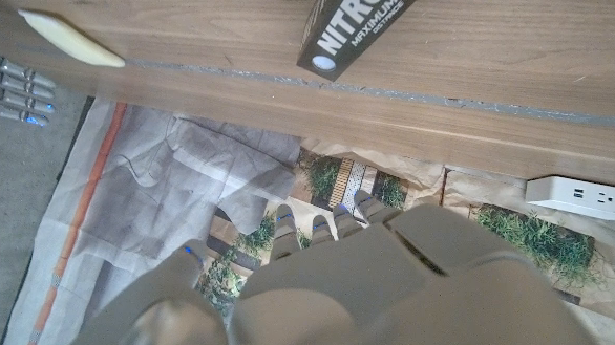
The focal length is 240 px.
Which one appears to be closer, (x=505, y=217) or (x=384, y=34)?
(x=384, y=34)

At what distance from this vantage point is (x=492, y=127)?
33.0 centimetres

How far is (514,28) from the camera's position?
0.185 meters

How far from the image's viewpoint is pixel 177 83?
483mm

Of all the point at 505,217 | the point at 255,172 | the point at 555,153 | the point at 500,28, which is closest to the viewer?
the point at 500,28

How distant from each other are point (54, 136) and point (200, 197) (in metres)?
0.567

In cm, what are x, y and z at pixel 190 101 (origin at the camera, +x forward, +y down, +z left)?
(57.6, -15.6, 28.0)

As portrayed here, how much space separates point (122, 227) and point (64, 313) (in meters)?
0.282

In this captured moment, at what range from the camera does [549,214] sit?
469mm

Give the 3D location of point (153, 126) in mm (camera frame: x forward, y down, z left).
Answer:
(739, -130, 474)

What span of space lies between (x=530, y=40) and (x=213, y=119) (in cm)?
65.1

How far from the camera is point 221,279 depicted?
574 mm

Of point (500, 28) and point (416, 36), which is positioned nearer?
point (500, 28)

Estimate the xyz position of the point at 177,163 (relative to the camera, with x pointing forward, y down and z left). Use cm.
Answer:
(68.3, -2.4, 37.2)

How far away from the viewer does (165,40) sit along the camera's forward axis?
34.2 cm

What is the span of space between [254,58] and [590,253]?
70.5cm

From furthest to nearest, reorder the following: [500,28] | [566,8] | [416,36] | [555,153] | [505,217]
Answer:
[505,217] → [555,153] → [416,36] → [500,28] → [566,8]

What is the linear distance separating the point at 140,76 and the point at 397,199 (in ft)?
1.974

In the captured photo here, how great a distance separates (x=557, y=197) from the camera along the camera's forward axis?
421 mm

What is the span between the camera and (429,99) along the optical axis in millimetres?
305

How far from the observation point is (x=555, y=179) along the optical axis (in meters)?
0.425

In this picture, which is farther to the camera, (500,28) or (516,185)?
(516,185)

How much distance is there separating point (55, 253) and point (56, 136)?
34.5 cm
